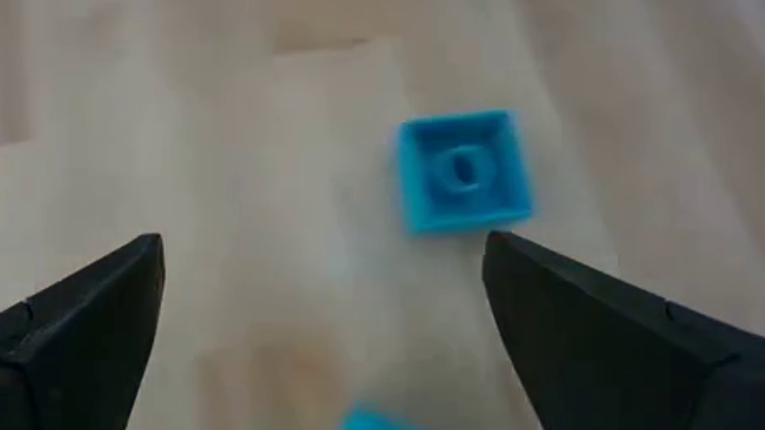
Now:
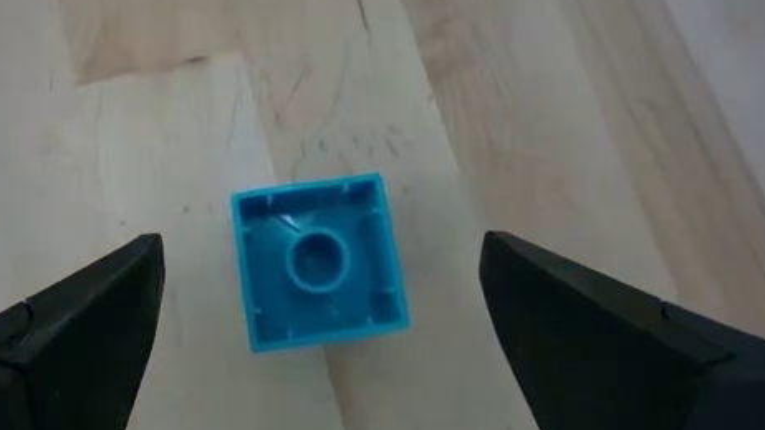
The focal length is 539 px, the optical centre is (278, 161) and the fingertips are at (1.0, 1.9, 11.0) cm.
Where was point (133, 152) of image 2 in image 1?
[316, 101]
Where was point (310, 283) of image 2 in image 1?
[458, 184]
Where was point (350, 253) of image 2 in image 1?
[487, 164]
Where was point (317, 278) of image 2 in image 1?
[463, 180]
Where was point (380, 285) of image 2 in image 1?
[509, 187]
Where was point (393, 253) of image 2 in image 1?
[520, 163]
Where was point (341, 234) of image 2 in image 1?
[480, 151]
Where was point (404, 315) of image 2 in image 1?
[529, 204]
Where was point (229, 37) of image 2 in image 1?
[382, 26]
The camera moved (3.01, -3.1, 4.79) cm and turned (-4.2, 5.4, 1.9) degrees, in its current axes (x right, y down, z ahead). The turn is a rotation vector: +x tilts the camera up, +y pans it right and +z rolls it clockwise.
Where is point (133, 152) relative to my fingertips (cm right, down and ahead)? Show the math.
Match in image 1: (316, 101)
Lens distortion: small
With the camera's turn undone = (316, 101) rotated by (4.2, -5.4, -1.9) degrees = (263, 60)
Parallax in x = 263 - 133 = 130 px
Pixels from centre = 263 - 278 = -15 px
Depth = (focal length * move right - pixels from centre * move ahead) / parallax = (539 * 3.01 - (-15) * 4.79) / 130 = (1622.39 - (-71.85)) / 130 = 1694.24 / 130 = 13.0 cm
Right of the camera = (x - centre x) * depth / focal length = (133 - 278) * 13.0 / 539 = -3.5 cm
Down from the camera = (y - centre y) * depth / focal length = (152 - 161) * 13.0 / 539 = -0.2 cm
From the fingertips = (right, down, depth) - fingertips = (-3.5, -0.2, 13.0) - (1.0, 1.9, 11.0) = (-4.5, -2.1, 2.0) cm
Would the fingertips close on that exact spot? no
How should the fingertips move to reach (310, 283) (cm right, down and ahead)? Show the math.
Match in image 1: (458, 184)
Lens distortion: small
With the camera's turn undone = (458, 184) rotated by (4.2, -5.4, -1.9) degrees = (403, 139)
Parallax in y = 139 - 283 = -144 px
Pixels from centre = 139 - 161 = -22 px
Depth = (focal length * move down - pixels from centre * move ahead) / parallax = (539 * (-3.1) - (-22) * 4.79) / (-144) = (-1670.9 - (-105.38)) / (-144) = -1565.52 / (-144) = 10.9 cm
Right of the camera = (x - centre x) * depth / focal length = (310 - 278) * 10.9 / 539 = 0.6 cm
Down from the camera = (y - centre y) * depth / focal length = (283 - 161) * 10.9 / 539 = 2.5 cm
From the fingertips = (right, down, depth) - fingertips = (0.6, 2.5, 10.9) - (1.0, 1.9, 11.0) = (-0.4, 0.6, -0.1) cm
Would the fingertips close on that exact spot? yes
